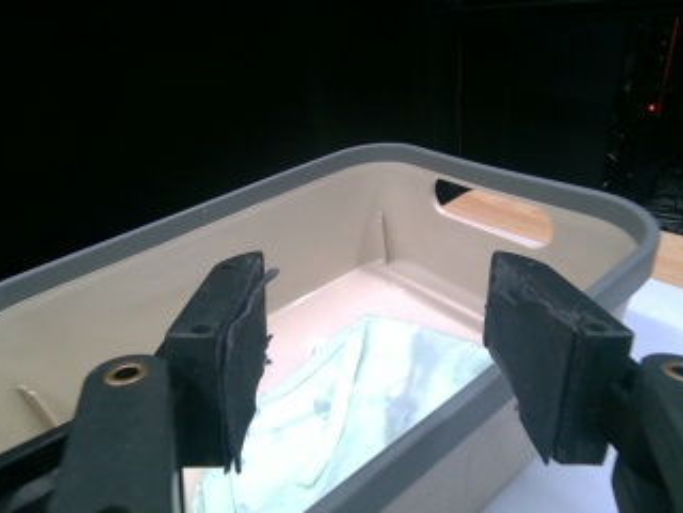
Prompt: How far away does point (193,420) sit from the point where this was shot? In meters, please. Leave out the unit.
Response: 0.074

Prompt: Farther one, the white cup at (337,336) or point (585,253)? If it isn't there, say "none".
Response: none

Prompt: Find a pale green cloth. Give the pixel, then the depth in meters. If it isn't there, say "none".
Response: (357,417), 0.188 m

